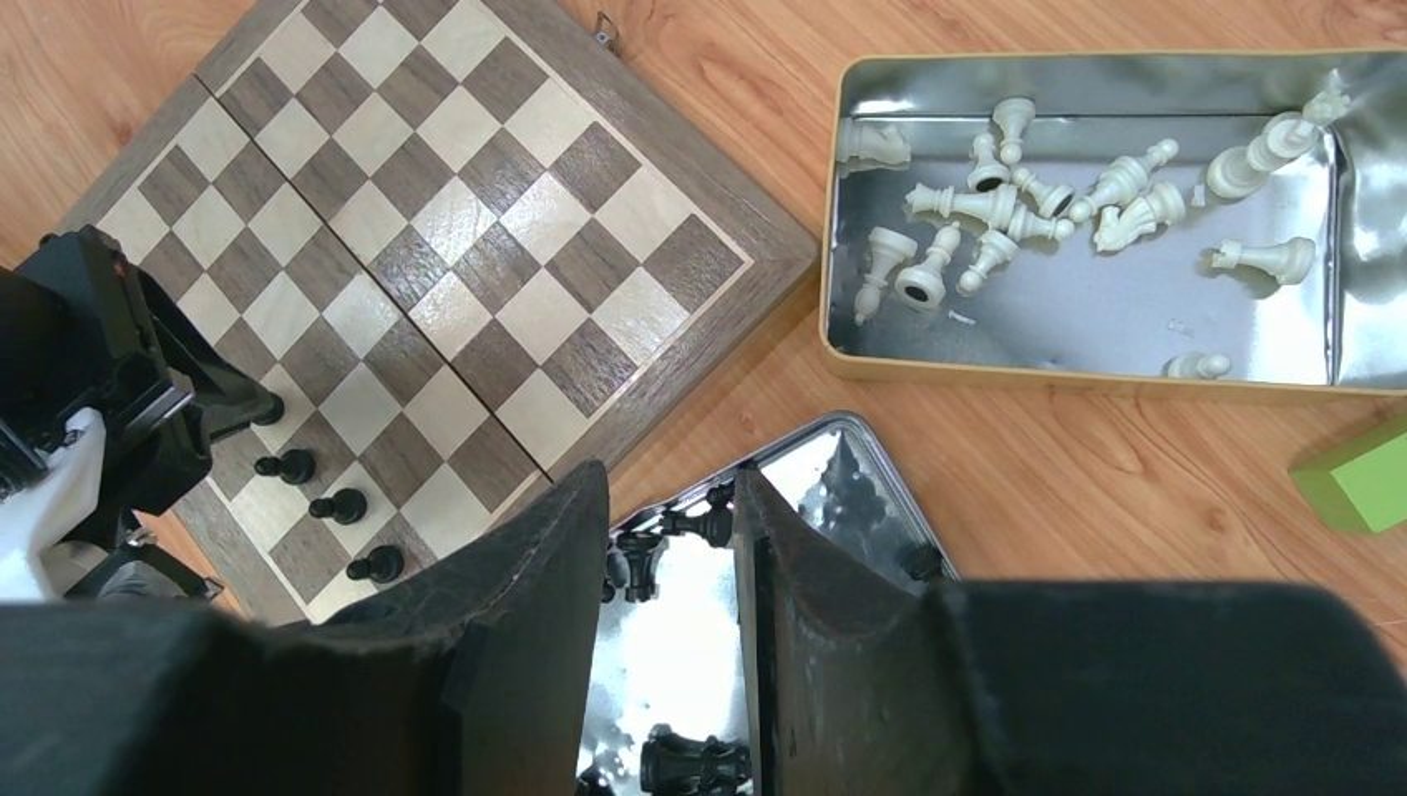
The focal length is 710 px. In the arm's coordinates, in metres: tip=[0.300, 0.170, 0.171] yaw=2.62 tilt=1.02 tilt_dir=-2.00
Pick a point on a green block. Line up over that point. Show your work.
Green block: at (1351, 481)
Spot straight below the gripper: (741, 484)
Offset right in the picture ≈ 0.209 m
Offset up in the picture ≈ 0.000 m
Picture right, in the arm's axes = (cos(yaw), sin(yaw)) = (cos(2.62), sin(2.62)) = (-0.867, 0.498)
Picture up, in the arm's axes = (-sin(yaw), cos(yaw)) = (-0.498, -0.867)
Move = offset right × picture right + offset up × picture up = 0.209 × (-0.867, 0.498) + 0.000 × (-0.498, -0.867) = (-0.181, 0.104) m
New position = tip + move = (0.300, 0.170) + (-0.181, 0.104) = (0.119, 0.274) m
Distance to move = √((-0.181)² + 0.104²) = 0.209 m
Lined up before moving (within 0.02 m)? 0.209 ≥ 0.02, so no
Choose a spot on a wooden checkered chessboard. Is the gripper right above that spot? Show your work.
Wooden checkered chessboard: at (407, 223)
Spot straight below the gripper: (741, 484)
Offset right in the picture ≈ -0.145 m
Offset up in the picture ≈ 0.116 m
Picture right, in the arm's axes = (cos(yaw), sin(yaw)) = (cos(2.62), sin(2.62)) = (-0.867, 0.498)
Picture up, in the arm's axes = (-sin(yaw), cos(yaw)) = (-0.498, -0.867)
Move = offset right × picture right + offset up × picture up = -0.145 × (-0.867, 0.498) + 0.116 × (-0.498, -0.867) = (0.068, -0.173) m
New position = tip + move = (0.300, 0.170) + (0.068, -0.173) = (0.368, -0.003) m
Distance to move = √(0.068² + (-0.173)²) = 0.186 m
Lined up (within 0.02 m)? 0.186 ≥ 0.02, so no
